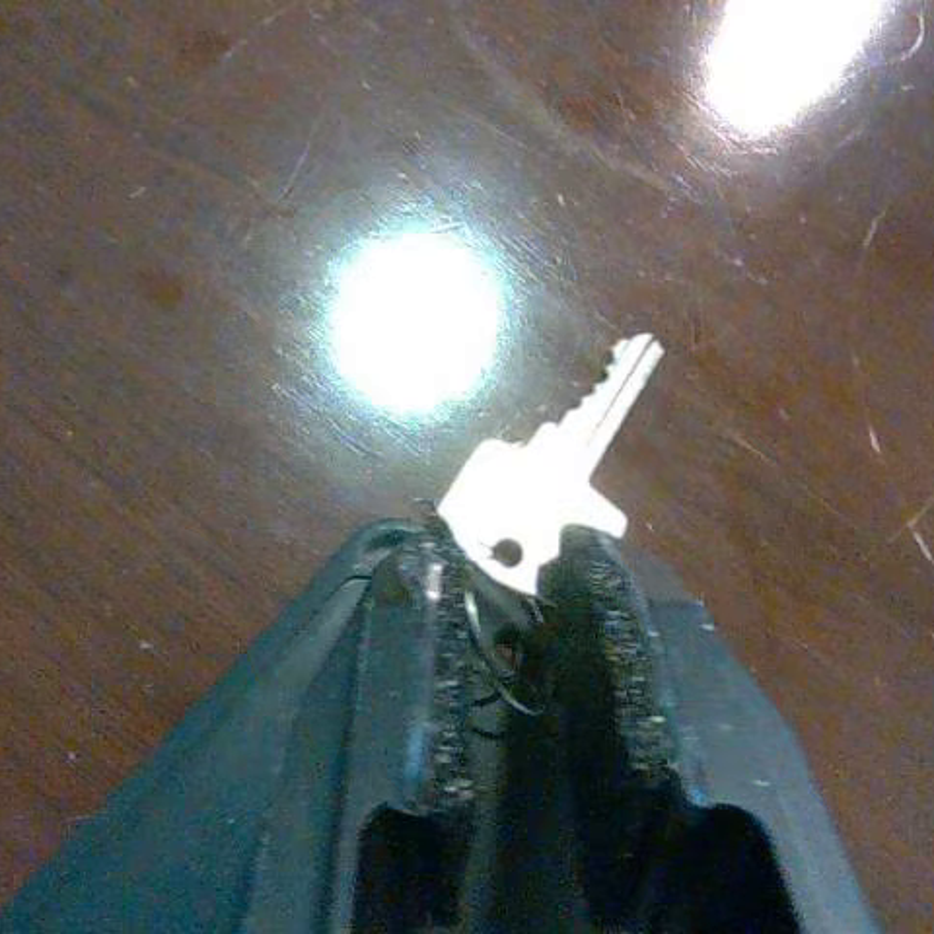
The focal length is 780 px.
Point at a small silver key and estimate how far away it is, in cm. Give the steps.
Pixel: (545, 473)
Edges: (544, 425), (623, 534)
Size in pixels = √((623 - 544)² + (534 - 425)²) = 135 px
Real size ≈ 2.0 cm
Depth = focal length × real size / size in pixels = 780 × 2.0 / 135 = 11.6 cm
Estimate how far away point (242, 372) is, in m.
0.115
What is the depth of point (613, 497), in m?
0.114
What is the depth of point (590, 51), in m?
0.134
